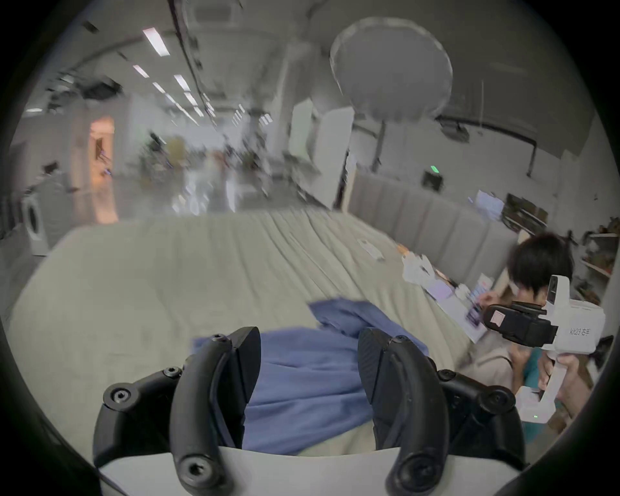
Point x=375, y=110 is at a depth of 108 cm.
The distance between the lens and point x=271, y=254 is 67 cm.
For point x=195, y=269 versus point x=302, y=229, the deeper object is point x=302, y=229.
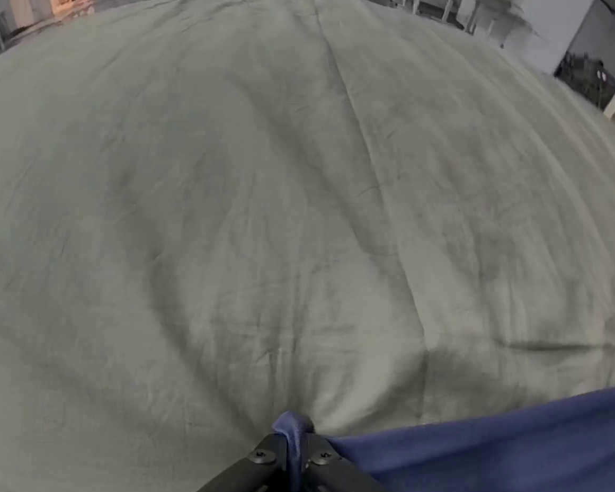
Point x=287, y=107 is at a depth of 19 cm.
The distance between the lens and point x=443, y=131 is 20 cm.
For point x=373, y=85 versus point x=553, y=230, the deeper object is point x=373, y=85.
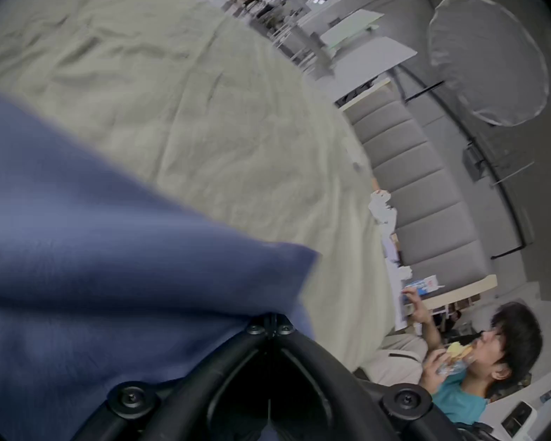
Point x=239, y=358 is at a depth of 7 cm.
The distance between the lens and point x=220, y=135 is 18 cm.
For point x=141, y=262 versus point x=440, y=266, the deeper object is point x=440, y=266.
